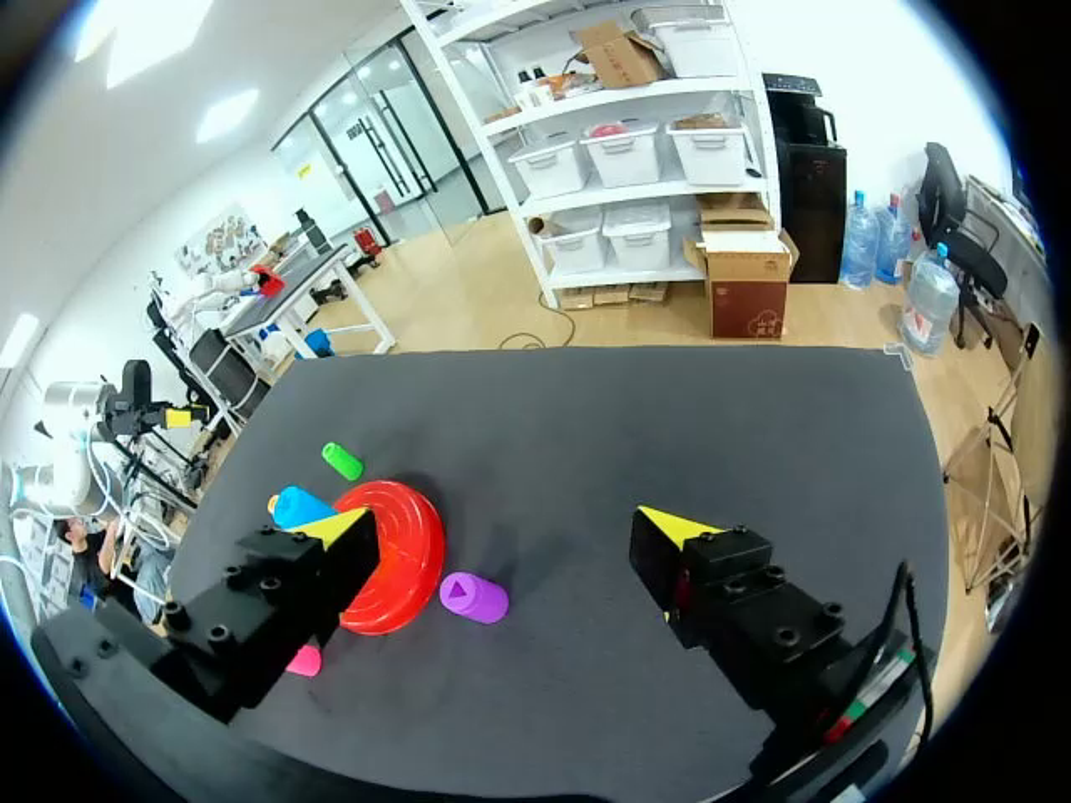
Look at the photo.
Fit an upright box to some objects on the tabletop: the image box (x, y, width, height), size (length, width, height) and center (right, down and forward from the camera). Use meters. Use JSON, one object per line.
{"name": "purple cup", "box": [440, 572, 69, 52], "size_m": [0.035, 0.033, 0.053], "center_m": [-0.041, 0.153, 0.238]}

